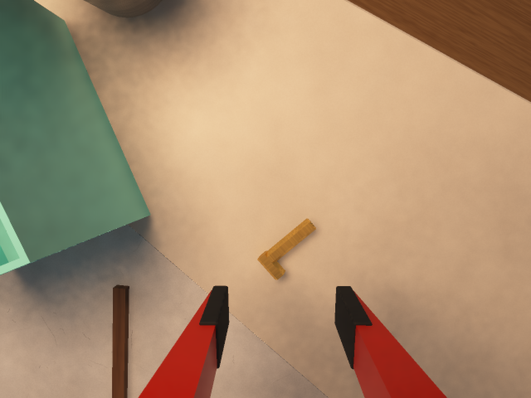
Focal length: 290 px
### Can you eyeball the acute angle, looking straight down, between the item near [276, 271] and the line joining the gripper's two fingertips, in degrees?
41°

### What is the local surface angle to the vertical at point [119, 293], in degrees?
90°

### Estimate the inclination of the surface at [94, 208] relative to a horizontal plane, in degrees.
90°

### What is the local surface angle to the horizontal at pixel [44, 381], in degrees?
0°

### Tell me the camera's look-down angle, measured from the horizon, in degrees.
82°

